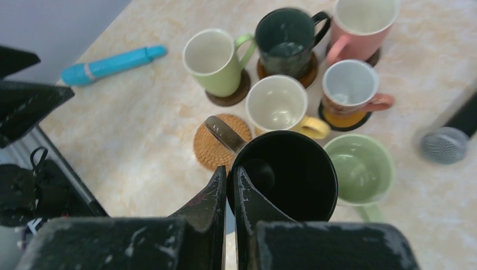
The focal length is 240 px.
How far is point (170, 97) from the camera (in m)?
0.492
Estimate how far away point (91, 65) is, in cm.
51.4
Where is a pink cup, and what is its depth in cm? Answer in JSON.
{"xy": [363, 17], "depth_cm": 36.0}
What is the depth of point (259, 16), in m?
0.497
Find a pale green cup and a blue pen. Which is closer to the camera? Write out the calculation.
Pale green cup: at (201, 50), depth ≈ 40.1 cm
Blue pen: at (81, 73), depth ≈ 51.3 cm
Comparison: 40.1 < 51.3
Answer: pale green cup
